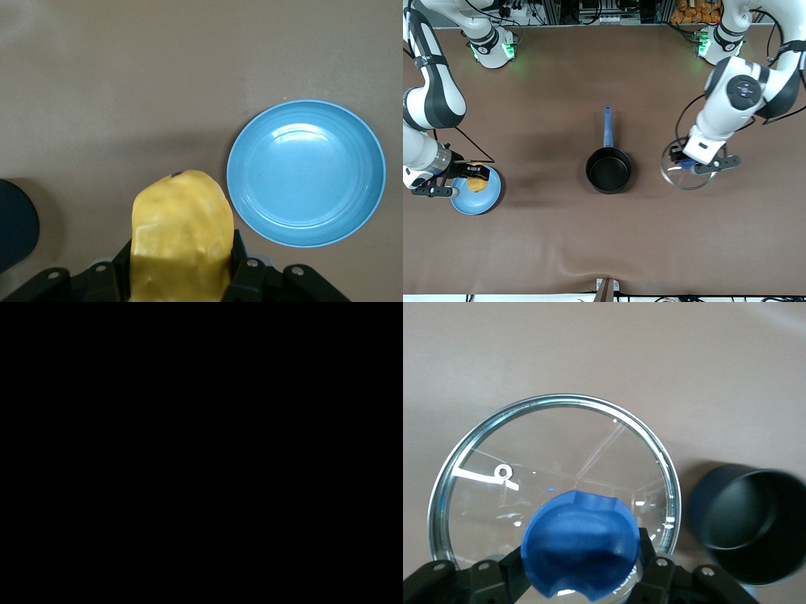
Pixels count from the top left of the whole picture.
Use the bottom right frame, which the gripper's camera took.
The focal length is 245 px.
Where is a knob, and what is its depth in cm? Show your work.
Pixel: (580, 547)
Edge pixels: (522, 540), (638, 551)
Span in the image = √((638 − 522)² + (551 − 540)²) = 117 px
Real span ≈ 6.0 cm
Depth = focal length × real span / span in the image = 245 × 6.0 / 117 = 12.6 cm
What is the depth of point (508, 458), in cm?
37.0
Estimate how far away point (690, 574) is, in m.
0.115
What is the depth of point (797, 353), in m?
0.387
